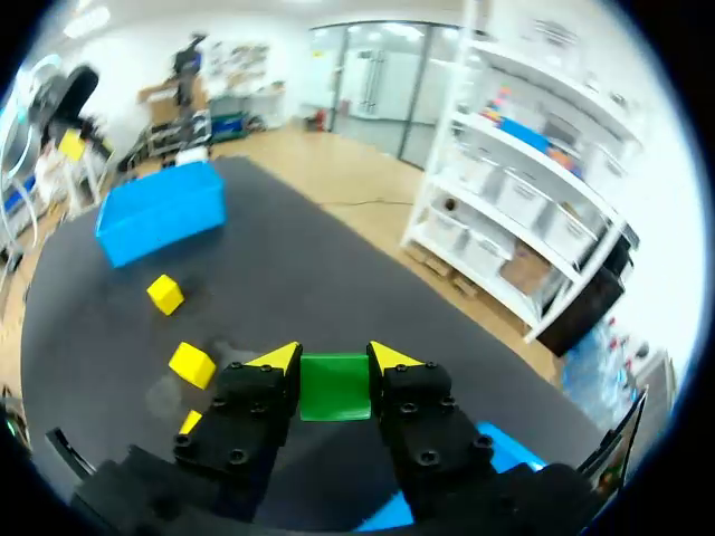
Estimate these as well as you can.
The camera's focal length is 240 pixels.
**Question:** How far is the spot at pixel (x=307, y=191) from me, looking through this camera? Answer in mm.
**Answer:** 1961 mm

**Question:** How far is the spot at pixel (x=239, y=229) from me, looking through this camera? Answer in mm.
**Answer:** 360 mm

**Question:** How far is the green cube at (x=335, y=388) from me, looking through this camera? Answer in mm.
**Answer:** 98 mm

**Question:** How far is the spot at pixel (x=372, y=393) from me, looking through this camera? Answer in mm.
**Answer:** 94 mm

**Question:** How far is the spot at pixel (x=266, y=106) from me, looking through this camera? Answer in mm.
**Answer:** 3296 mm

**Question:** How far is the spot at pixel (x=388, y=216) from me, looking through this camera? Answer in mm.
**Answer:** 1846 mm

